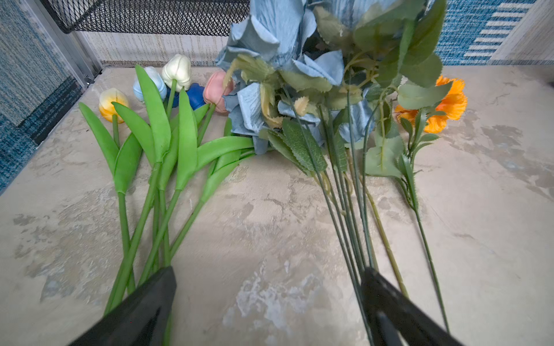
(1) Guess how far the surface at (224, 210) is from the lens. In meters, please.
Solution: 0.188 m.
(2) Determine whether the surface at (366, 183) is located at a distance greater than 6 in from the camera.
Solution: Yep.
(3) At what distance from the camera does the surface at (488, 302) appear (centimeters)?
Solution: 15.1 cm.
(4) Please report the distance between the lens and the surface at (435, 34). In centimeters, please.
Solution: 9.8 cm.
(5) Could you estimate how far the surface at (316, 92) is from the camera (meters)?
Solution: 0.151 m.
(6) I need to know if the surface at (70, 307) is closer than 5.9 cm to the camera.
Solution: Nope.
